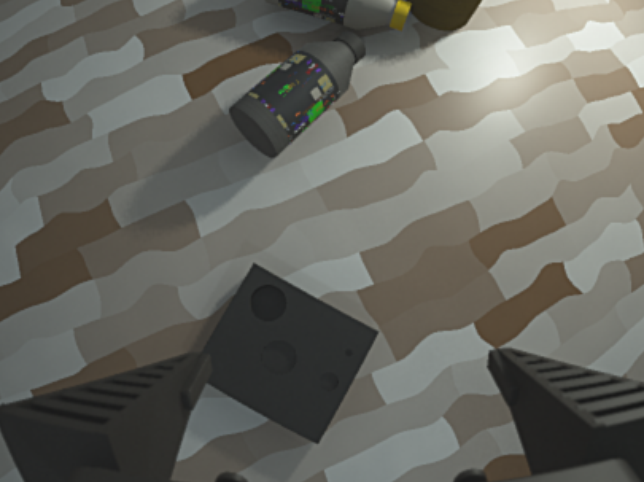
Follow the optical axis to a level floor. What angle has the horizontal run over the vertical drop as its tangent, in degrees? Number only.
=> 14
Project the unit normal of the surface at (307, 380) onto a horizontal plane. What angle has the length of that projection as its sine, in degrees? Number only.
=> 0
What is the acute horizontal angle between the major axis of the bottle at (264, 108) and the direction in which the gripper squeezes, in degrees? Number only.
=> 48
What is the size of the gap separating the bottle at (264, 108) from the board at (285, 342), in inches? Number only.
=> 3.4
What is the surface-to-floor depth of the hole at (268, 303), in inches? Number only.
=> 0.5
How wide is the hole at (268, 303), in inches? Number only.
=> 1.1
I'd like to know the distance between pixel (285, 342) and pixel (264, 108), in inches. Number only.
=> 7.0
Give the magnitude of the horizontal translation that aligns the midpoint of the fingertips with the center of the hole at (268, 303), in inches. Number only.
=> 2.0
